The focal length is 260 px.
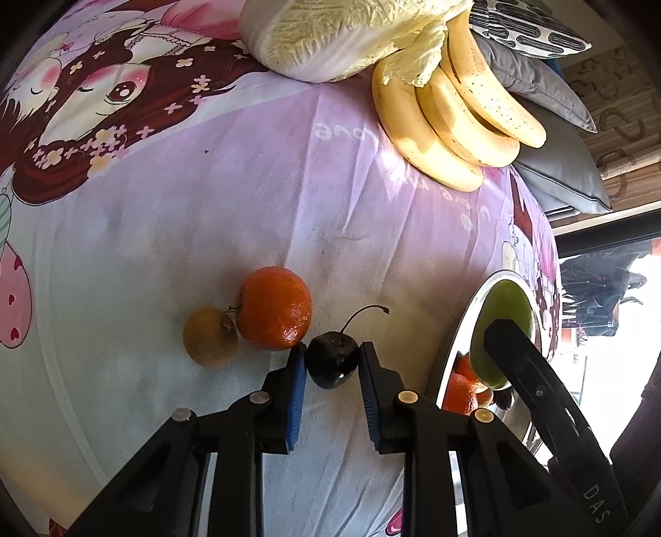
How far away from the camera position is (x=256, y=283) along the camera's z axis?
10.0cm

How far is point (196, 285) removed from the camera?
4.26 inches

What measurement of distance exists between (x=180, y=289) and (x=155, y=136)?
0.296ft

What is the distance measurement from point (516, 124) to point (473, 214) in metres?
0.104

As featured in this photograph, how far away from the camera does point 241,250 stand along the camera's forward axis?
0.121 meters

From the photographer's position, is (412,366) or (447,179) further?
(447,179)

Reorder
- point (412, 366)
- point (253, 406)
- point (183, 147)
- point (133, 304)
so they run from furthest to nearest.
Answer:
1. point (412, 366)
2. point (183, 147)
3. point (133, 304)
4. point (253, 406)

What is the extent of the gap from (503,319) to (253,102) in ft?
0.614

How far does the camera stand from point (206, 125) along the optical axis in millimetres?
120

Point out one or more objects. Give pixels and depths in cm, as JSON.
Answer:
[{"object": "dark cherry", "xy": [331, 363], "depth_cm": 10.3}, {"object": "pink printed cloth", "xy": [206, 215], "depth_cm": 11.5}, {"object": "orange mandarin", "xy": [273, 307], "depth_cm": 9.8}, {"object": "small brown fruit", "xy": [209, 338], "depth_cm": 9.1}]

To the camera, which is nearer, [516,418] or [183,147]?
[183,147]

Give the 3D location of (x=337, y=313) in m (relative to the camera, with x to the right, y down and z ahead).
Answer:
(0.004, 0.025, 0.140)

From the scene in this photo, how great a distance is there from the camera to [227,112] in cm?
12.7

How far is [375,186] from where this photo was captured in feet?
0.549

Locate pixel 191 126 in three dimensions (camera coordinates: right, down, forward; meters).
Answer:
(-0.080, -0.084, 0.116)

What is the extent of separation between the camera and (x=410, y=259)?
6.72 inches

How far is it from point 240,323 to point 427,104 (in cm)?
19.2

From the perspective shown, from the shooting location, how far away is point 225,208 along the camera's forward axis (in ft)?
0.394
